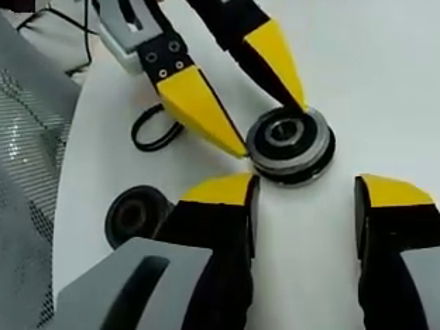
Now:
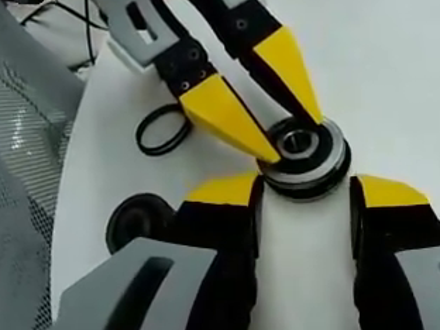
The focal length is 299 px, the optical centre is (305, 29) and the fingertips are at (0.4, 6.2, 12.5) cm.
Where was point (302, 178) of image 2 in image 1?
[288, 163]
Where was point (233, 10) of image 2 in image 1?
[225, 5]
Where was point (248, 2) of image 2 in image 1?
out of view
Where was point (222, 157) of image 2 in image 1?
[214, 150]
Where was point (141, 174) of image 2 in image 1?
[137, 169]
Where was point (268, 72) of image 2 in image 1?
[259, 63]
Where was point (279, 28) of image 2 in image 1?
[268, 21]
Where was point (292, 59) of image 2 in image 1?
[280, 50]
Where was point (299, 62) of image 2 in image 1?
[287, 53]
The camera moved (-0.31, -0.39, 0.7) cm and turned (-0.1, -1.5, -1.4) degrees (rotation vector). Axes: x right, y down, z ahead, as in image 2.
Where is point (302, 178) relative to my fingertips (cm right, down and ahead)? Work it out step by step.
In image 1: (288, 163)
Lens distortion: too large to triangulate
Depth ≈ 11.4 cm
Right of the camera ≈ -0.1 cm
Down from the camera ≈ 6.2 cm
From the fingertips = (right, down, depth) - fingertips = (-0.1, 6.2, 11.4) - (0.4, 6.2, 12.5) = (-0.5, 0.0, -1.1) cm
Between the fingers? yes
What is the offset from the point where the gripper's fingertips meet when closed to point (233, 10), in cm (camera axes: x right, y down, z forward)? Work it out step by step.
In image 1: (225, 5)
Lens distortion: small
Without the rotation = (225, 5) rotated by (0.1, 1.5, 1.4) degrees = (234, 3)
Disparity in y = 3 - 10 = -7 px, too small to triangulate
Depth ≈ 14.1 cm
Right of the camera = (x - centre x) · depth / focal length = (233 - 305) · 14.1 / 299 = -3.4 cm
Down from the camera = (y - centre y) · depth / focal length = (10 - 29) · 14.1 / 299 = -0.9 cm
From the fingertips = (right, down, depth) - fingertips = (-3.4, -0.9, 14.1) - (0.4, 6.2, 12.5) = (-3.8, -7.1, 1.6) cm
Between the fingers? no
